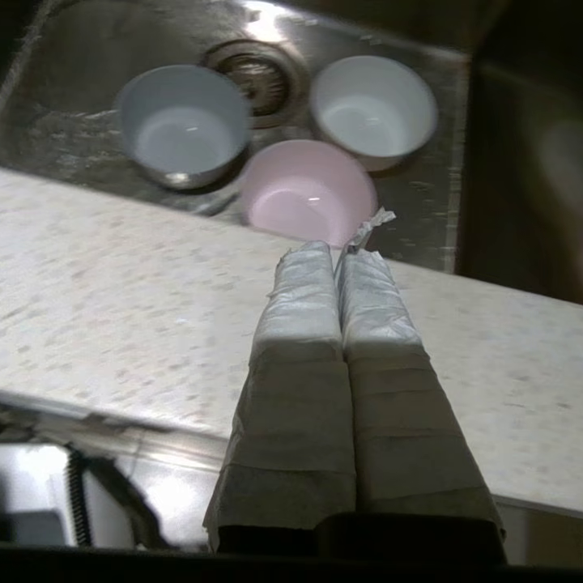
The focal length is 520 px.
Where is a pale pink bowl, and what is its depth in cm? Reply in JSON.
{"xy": [306, 190], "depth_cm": 51.1}
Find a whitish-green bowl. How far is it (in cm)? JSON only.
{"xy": [373, 109], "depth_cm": 56.5}
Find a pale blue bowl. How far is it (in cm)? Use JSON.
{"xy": [182, 124], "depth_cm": 53.1}
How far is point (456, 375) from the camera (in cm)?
23.6
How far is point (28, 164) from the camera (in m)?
0.494
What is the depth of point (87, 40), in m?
0.555
